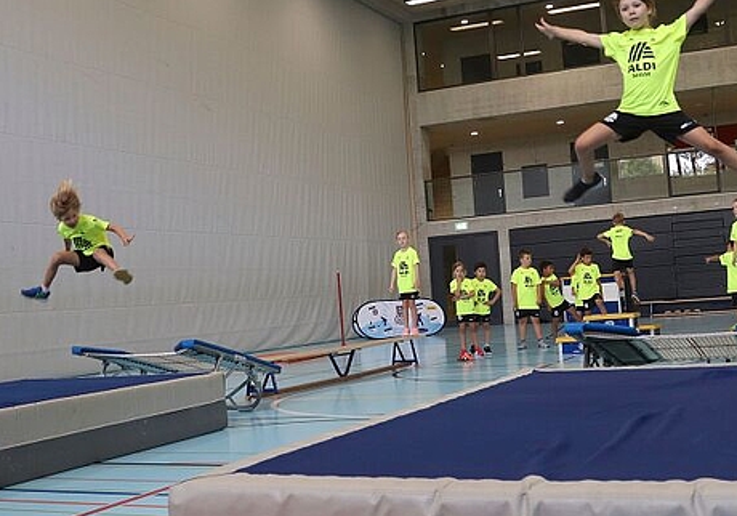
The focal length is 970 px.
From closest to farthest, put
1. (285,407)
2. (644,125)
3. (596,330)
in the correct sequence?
(644,125), (596,330), (285,407)

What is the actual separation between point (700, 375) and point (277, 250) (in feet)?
48.7

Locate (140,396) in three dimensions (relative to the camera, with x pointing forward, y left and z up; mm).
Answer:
(8308, 1930, -1171)

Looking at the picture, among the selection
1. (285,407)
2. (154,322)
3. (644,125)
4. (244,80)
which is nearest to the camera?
(644,125)

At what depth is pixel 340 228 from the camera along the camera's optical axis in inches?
886

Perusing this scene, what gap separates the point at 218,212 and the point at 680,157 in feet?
41.0

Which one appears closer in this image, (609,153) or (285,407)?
(285,407)

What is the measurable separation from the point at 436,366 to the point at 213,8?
852 centimetres

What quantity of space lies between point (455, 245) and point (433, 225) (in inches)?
34.1

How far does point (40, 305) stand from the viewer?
13.8m

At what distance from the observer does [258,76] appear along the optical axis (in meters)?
19.7

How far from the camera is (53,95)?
14.3 metres

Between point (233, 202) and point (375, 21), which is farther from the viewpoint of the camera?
point (375, 21)

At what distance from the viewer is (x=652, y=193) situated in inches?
952

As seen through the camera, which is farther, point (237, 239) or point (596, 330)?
point (237, 239)

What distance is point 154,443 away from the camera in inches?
331

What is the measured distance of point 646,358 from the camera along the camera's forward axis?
875 centimetres

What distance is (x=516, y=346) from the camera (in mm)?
16925

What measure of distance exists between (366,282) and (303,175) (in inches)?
148

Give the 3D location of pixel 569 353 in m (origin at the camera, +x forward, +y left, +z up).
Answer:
(14.38, -3.00, -1.42)

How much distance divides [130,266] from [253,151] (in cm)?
467

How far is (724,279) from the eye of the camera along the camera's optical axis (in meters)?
24.6

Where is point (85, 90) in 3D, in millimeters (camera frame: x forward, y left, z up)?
(14952, 4347, 2578)
